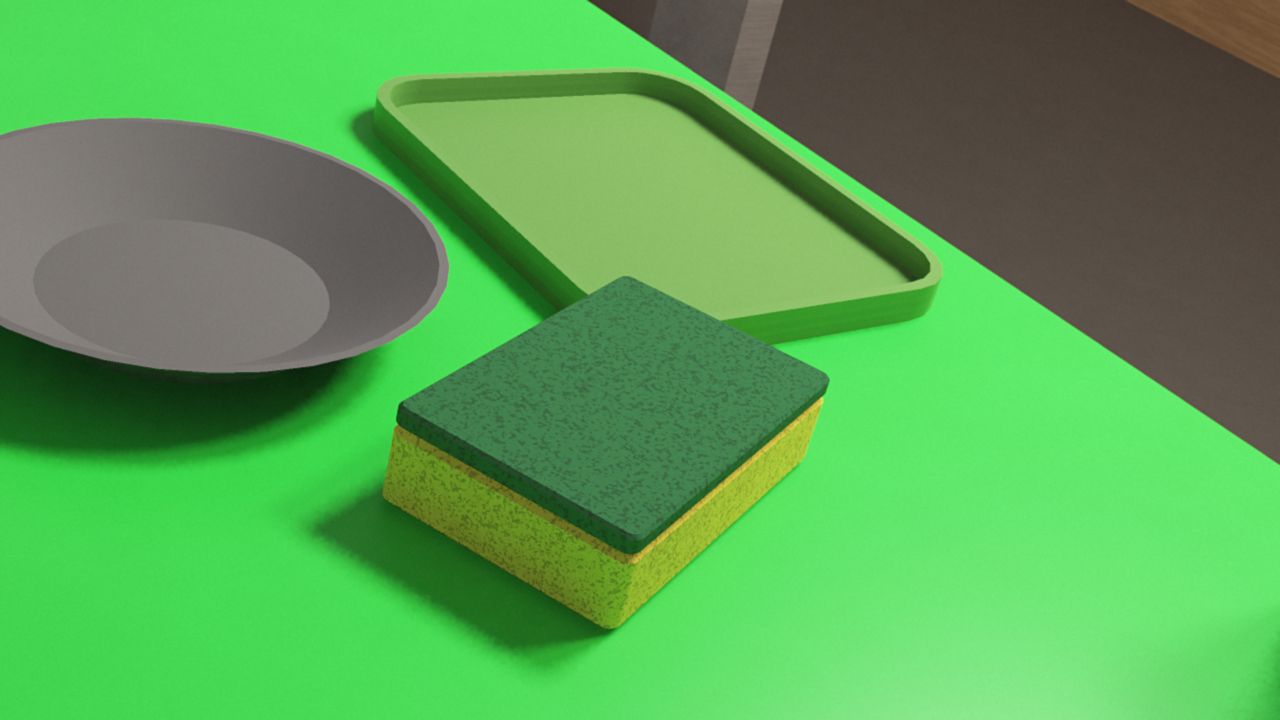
Question: How far from the camera would you say point (340, 45) is? Roughly is fine.
Answer: about 26 inches

Question: The plate @ (205, 250) or the sponge @ (604, 445): which one is nearer the camera?
Answer: the sponge

Question: Let me know the depth of the tray @ (653, 198). Roughly is fine.
Answer: about 23 inches

Question: How far does the camera sit from point (929, 465)? Roughly is fine.
Answer: about 19 inches

